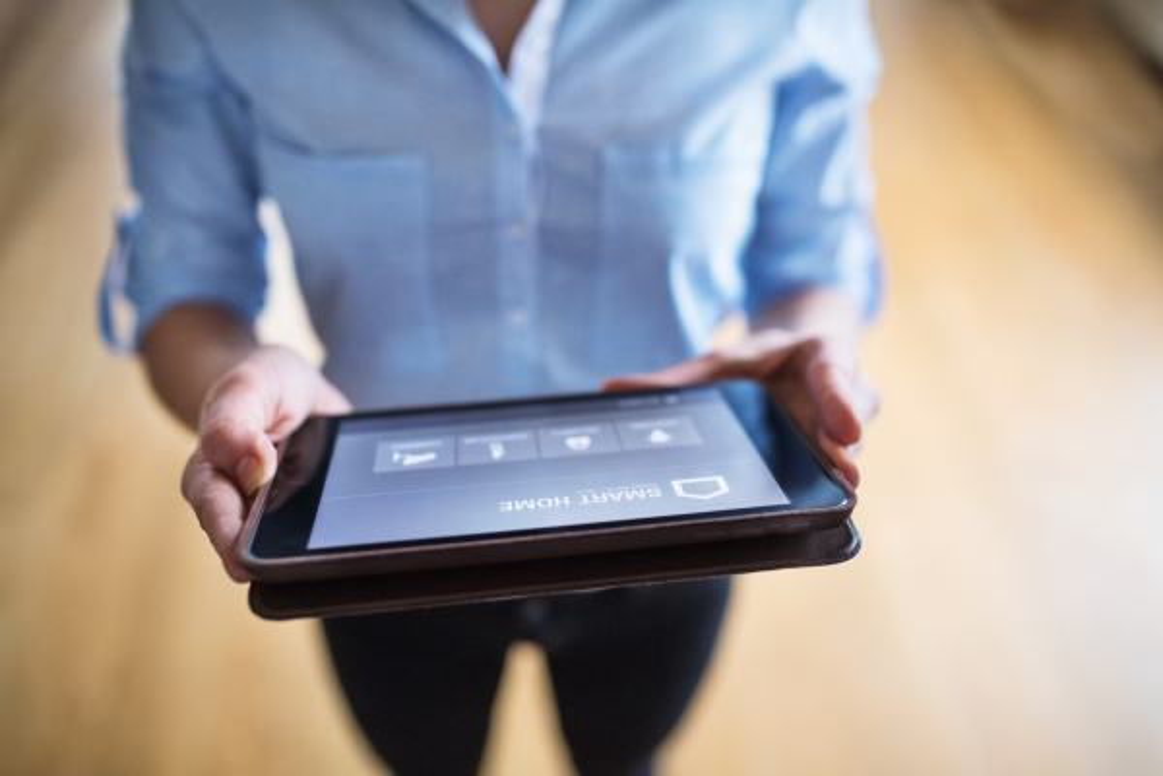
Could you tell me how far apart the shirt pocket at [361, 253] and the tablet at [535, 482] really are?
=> roughly 5.9in
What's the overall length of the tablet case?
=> roughly 7.9in
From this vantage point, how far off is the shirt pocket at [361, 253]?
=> roughly 16.5in
